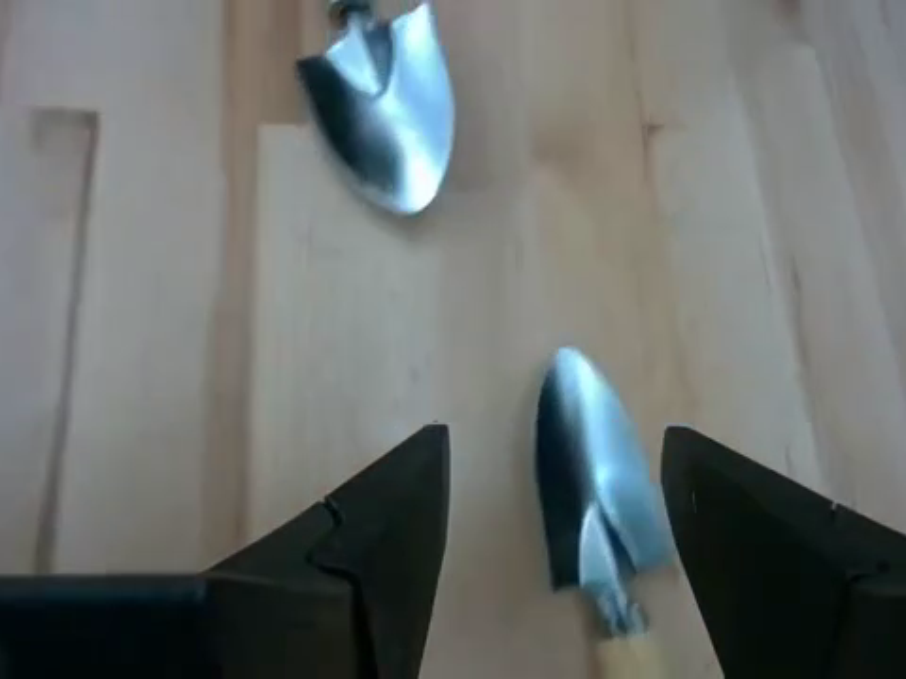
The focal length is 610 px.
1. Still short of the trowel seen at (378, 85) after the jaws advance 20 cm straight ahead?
no
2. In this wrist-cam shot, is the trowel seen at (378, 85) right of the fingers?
no
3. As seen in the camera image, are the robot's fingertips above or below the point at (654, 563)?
above
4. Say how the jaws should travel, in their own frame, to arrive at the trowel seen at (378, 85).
5.0 cm to the left, 6.7 cm up, 10.9 cm forward
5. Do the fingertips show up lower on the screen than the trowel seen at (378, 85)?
yes
